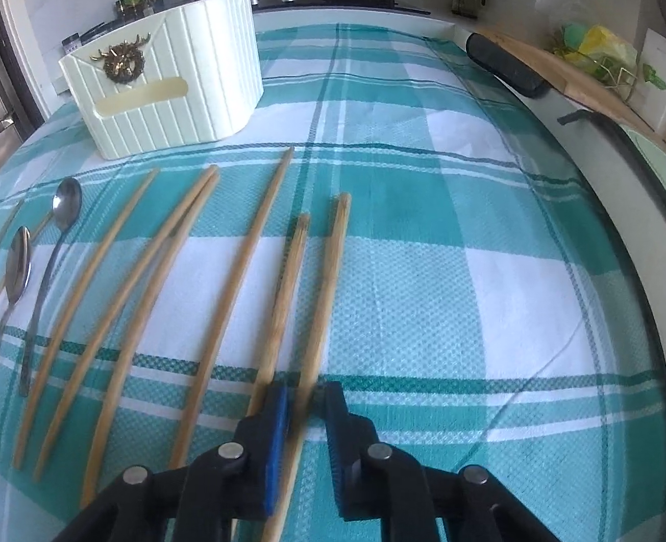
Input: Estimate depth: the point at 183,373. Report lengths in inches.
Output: Approximately 4.9 in.
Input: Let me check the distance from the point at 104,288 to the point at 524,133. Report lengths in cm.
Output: Approximately 39.2 cm.
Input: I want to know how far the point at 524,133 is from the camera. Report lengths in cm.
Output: Approximately 26.6 cm.
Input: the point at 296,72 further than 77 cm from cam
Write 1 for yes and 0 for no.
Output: 0
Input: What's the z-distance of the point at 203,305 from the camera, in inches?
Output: Approximately 5.7 in.
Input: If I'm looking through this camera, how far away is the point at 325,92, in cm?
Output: Approximately 28.8 cm.
